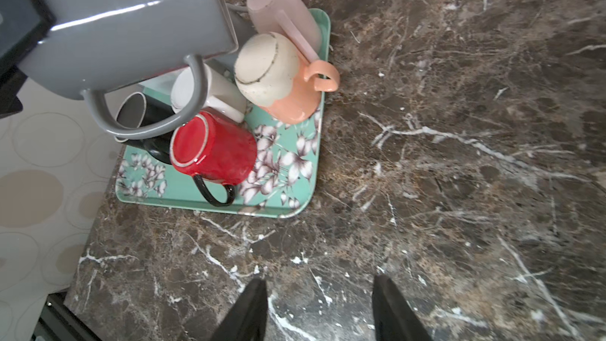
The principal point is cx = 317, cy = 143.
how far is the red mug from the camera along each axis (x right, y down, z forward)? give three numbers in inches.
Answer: (-5.3, 0.2, 12.7)
